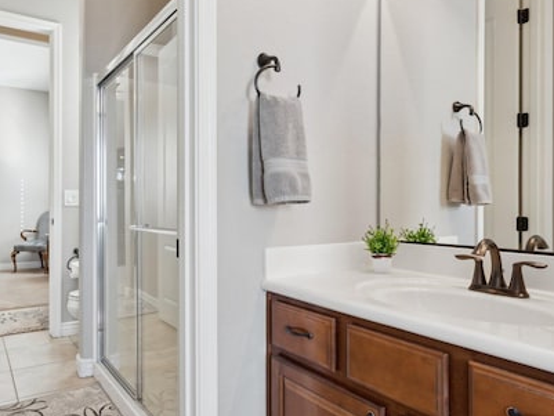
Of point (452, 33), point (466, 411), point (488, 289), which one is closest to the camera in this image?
point (466, 411)

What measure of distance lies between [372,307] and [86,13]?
8.07 ft

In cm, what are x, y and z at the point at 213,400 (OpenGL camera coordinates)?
(-20, -61, -136)

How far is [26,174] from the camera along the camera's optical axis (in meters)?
6.87

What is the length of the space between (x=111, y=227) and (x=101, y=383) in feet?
3.05

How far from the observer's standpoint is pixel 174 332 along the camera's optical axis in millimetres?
1881

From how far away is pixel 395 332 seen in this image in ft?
3.43

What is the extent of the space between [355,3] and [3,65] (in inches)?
231

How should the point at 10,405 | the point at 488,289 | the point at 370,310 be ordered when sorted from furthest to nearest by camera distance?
the point at 10,405, the point at 488,289, the point at 370,310

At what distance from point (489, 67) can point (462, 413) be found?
110cm

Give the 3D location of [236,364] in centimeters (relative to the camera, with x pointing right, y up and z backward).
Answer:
(-13, -51, -141)

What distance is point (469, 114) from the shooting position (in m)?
1.55

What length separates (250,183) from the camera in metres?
1.43

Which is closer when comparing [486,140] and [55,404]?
[486,140]

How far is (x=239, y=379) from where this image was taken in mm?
1412

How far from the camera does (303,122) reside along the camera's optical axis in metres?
1.48

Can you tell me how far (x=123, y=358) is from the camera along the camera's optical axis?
7.82 feet

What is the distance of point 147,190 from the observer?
222 cm

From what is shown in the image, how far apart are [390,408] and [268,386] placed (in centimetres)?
49

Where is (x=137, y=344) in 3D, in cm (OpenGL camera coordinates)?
(-74, -73, -224)

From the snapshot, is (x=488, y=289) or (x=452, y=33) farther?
(x=452, y=33)

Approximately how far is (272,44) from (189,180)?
21.9 inches

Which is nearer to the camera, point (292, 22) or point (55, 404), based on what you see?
point (292, 22)
